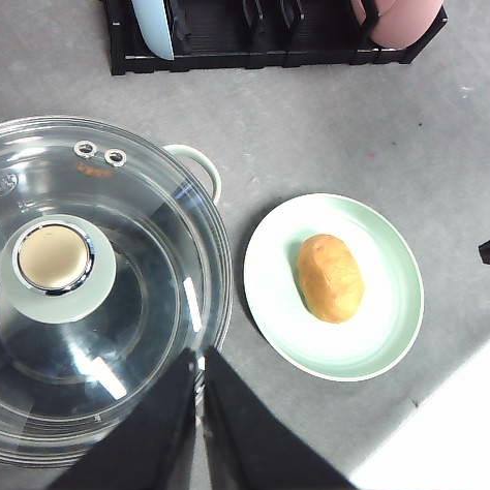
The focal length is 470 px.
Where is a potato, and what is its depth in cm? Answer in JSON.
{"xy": [331, 283], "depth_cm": 47.1}
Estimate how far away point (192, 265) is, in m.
0.394
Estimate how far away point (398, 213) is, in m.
0.575
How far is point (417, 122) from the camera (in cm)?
62.3
